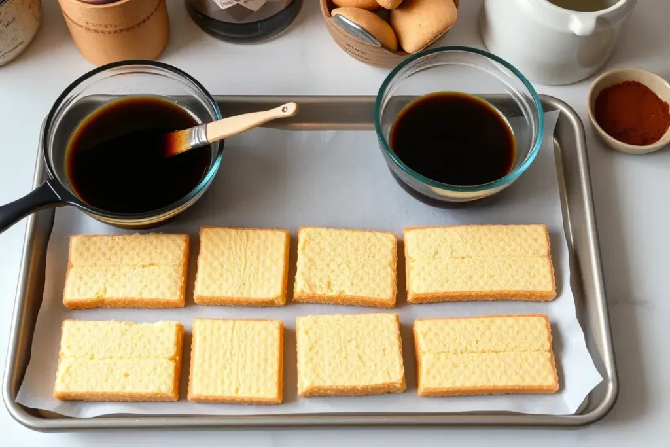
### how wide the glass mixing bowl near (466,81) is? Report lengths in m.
0.124

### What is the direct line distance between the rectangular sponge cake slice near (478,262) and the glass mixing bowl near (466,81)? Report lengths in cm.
14.2

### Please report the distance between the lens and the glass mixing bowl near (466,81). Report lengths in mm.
767

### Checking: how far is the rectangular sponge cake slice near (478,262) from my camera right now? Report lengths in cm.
72.3

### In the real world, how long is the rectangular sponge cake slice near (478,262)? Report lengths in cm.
10.4

